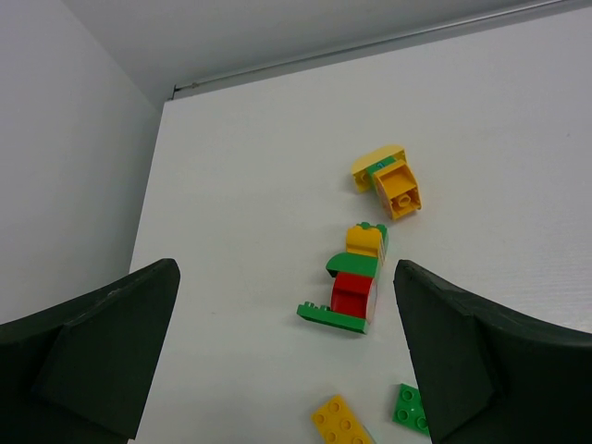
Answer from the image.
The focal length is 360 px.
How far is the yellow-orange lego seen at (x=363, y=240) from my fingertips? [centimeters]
Estimated at 19.4cm.
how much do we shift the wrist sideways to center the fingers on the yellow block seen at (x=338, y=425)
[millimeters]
For the yellow block seen at (x=338, y=425): 39mm to the right.
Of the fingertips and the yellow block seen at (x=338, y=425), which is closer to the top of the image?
The fingertips are nearer the top of the image than the yellow block seen at (x=338, y=425).
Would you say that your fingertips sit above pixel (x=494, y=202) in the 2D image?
No.
